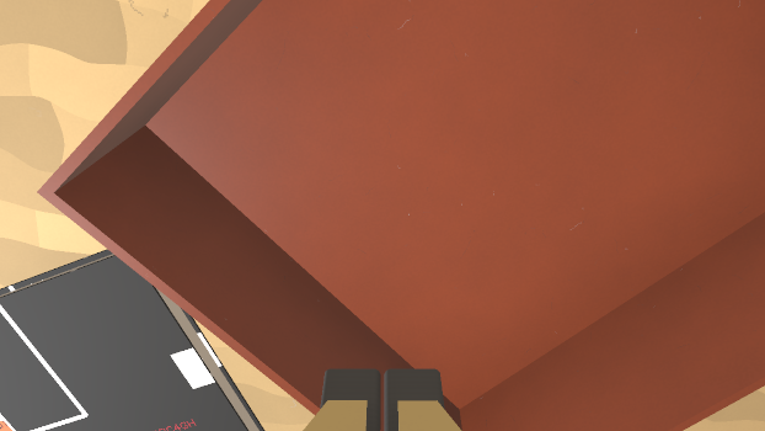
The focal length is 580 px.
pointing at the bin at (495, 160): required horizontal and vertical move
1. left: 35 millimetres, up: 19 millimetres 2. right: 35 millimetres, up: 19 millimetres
2. right: 35 millimetres, up: 19 millimetres

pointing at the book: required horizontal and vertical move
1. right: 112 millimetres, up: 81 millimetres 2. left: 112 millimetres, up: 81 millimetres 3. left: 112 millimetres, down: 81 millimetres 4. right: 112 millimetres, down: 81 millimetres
3. left: 112 millimetres, down: 81 millimetres

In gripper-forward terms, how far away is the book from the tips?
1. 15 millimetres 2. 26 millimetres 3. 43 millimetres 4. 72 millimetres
4. 72 millimetres

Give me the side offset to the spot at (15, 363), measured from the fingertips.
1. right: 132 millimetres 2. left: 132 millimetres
2. left: 132 millimetres

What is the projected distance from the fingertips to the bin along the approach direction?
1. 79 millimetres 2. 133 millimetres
1. 79 millimetres

